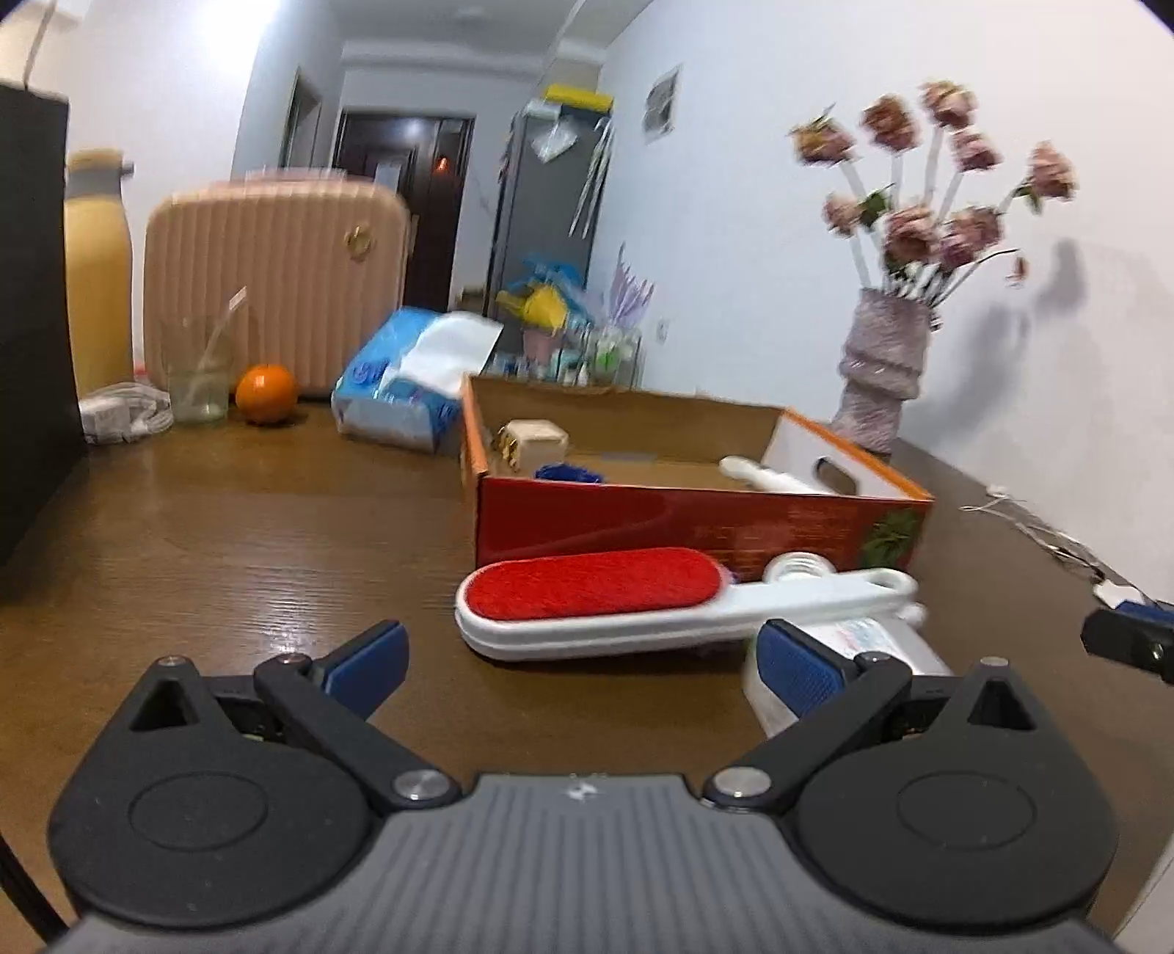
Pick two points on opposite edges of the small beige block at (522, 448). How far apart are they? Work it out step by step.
Real size ≈ 6.3 cm
Edge pixels: (496, 448), (569, 448)
Size in the image = 569 − 496 = 73 px
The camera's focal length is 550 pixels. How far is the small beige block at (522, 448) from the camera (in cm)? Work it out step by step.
Distance = focal length × real size / size in the image = 550 × 6.3 / 73 = 47.5 cm
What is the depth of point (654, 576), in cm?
25.6
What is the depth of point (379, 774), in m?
0.060
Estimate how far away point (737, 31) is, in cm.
138.1
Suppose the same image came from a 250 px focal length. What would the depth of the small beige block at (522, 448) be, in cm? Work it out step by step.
Distance = focal length × real size / size in the image = 250 × 6.3 / 73 = 21.6 cm
